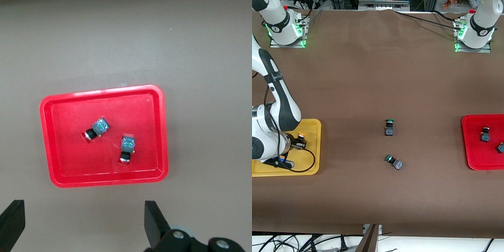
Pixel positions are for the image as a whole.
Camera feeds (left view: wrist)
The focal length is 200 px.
How much farther forward along the gripper's pointing direction is the red tray at 102,181 than the fingertips?
[A] 658 millimetres [B] 399 millimetres
=> [B] 399 millimetres
If the gripper were to line up with the red tray at 102,181, would it shift left or right?
[A] left [B] right
=> [B] right
